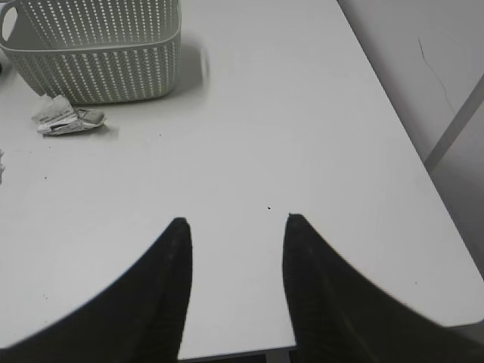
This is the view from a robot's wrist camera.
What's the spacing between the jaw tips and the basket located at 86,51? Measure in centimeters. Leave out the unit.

35.9

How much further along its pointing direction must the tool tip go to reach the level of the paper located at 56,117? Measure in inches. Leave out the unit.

12.9

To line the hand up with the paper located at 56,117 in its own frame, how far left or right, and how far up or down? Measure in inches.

left by 8.2, down by 2.2

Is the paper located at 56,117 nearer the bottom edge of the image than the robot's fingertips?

no

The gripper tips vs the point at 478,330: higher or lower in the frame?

higher

